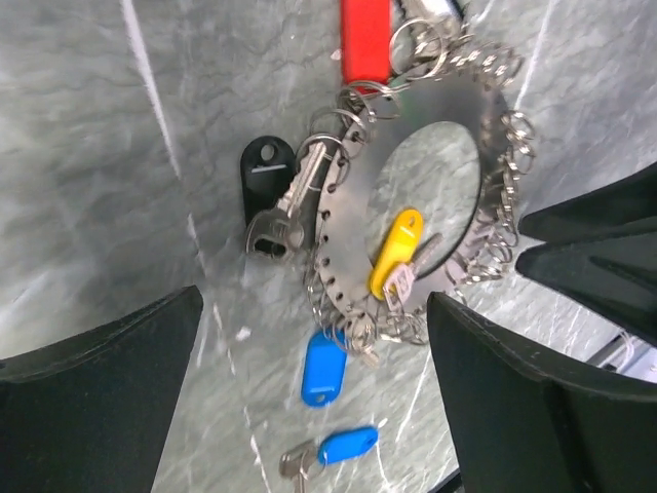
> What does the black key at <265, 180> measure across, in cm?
Somewhere near 2.1 cm.
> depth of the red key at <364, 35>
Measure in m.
Approximately 0.151 m.
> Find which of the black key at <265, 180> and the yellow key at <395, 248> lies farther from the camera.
The more distant is the yellow key.
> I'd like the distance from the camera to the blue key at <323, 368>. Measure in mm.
Maybe 211 mm.
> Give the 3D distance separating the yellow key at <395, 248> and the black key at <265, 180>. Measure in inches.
Around 3.2 in, point to point.
